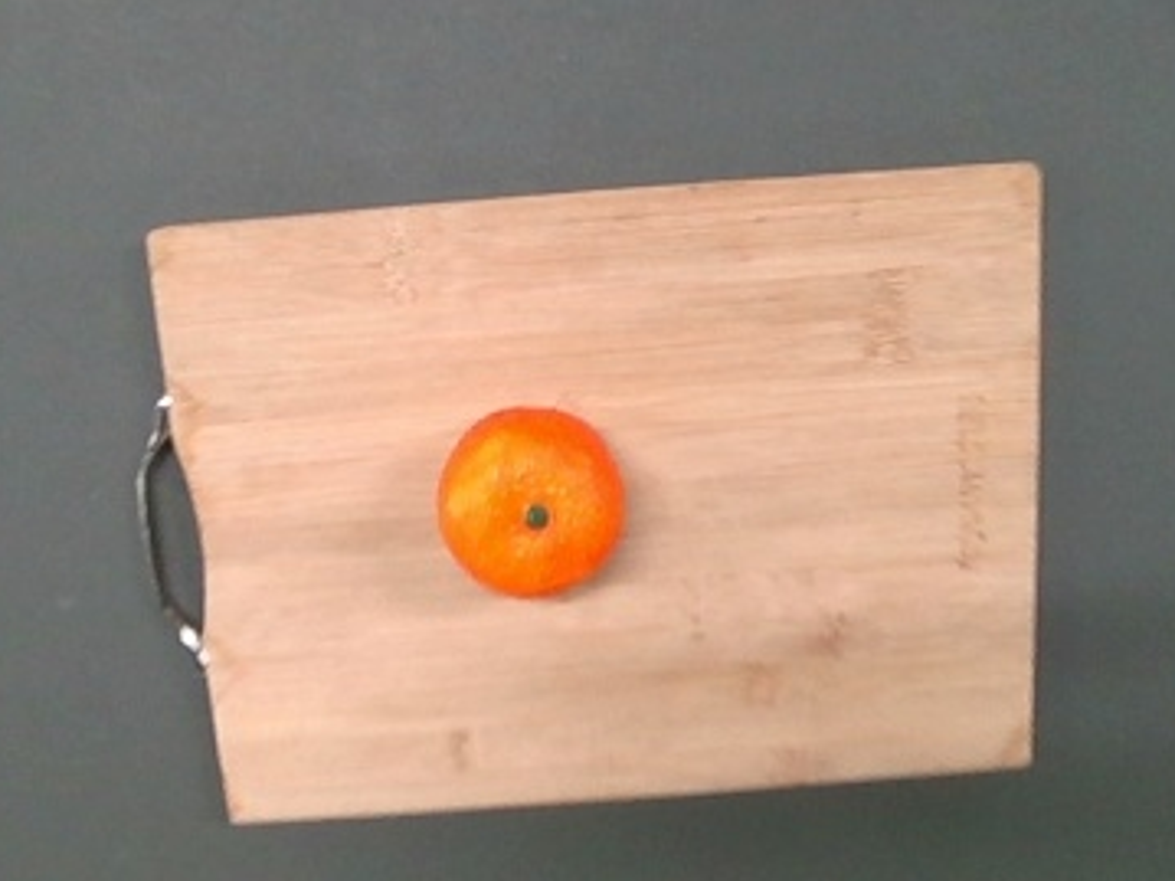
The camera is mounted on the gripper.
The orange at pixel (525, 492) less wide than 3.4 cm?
no
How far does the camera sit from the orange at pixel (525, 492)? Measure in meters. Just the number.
0.435
